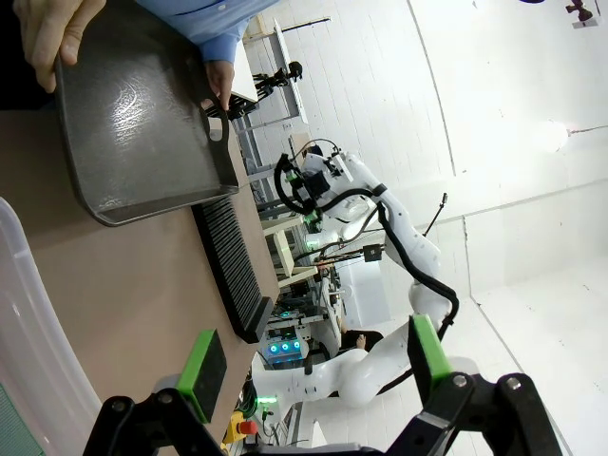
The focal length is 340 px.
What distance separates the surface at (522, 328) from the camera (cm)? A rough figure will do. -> 365 cm
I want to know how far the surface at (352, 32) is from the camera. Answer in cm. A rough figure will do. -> 380 cm
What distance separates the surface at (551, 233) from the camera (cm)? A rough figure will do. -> 422 cm
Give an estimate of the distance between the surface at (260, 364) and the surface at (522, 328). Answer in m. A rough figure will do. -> 3.95 m
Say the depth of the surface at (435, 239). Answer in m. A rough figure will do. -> 4.48 m
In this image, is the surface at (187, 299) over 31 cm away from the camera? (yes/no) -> Yes
